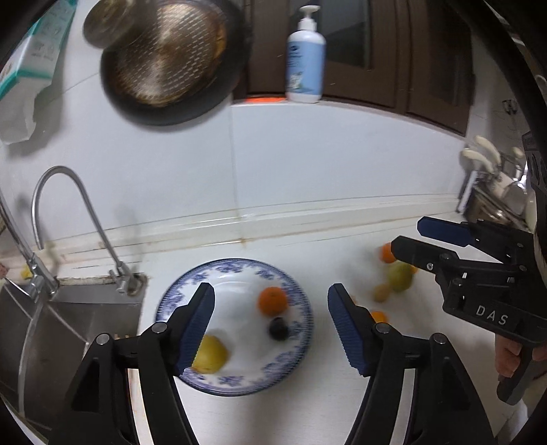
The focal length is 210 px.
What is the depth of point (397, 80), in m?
0.318
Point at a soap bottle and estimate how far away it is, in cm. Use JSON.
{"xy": [304, 82], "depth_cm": 26.8}
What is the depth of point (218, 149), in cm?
30.4
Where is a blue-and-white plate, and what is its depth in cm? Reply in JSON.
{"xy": [259, 362], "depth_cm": 21.8}
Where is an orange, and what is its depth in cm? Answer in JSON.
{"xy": [272, 299], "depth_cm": 26.3}
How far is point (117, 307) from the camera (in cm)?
28.3
